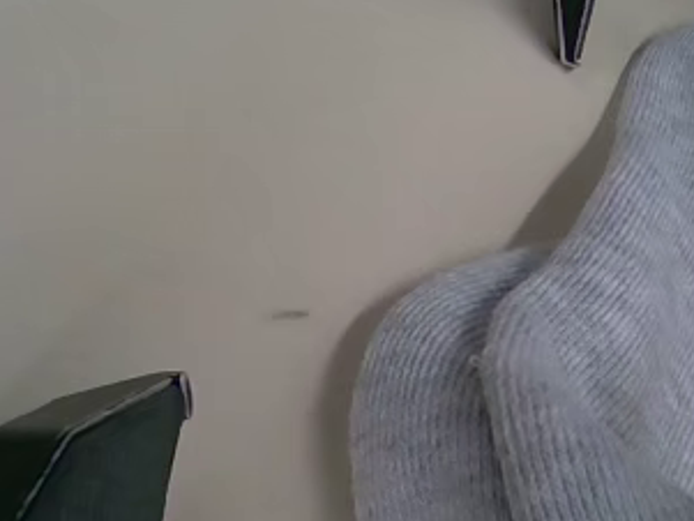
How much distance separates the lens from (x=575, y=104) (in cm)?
16.4

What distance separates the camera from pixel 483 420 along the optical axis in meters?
0.111

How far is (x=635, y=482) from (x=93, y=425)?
0.205 feet

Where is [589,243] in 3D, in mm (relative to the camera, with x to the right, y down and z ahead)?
(37, -3, 133)

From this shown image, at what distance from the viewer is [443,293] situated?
0.408 feet

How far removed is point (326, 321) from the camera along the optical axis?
126 millimetres

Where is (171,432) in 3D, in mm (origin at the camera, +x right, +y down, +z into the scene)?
(-18, 18, 95)

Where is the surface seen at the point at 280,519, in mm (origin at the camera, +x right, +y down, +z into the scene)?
(-8, 32, 111)

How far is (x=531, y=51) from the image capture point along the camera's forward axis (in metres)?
0.165

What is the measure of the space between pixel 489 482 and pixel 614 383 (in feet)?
0.080

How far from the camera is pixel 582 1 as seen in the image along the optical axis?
0.158m

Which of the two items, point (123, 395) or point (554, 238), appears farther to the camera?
point (554, 238)

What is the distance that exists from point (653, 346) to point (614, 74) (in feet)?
0.215

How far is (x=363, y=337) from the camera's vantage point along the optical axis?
0.417 ft

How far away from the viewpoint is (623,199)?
0.470 feet

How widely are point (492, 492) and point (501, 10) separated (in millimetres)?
96

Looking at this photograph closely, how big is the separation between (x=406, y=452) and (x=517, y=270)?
0.034 m

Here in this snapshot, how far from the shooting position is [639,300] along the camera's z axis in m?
0.130

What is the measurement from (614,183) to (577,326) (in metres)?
0.037
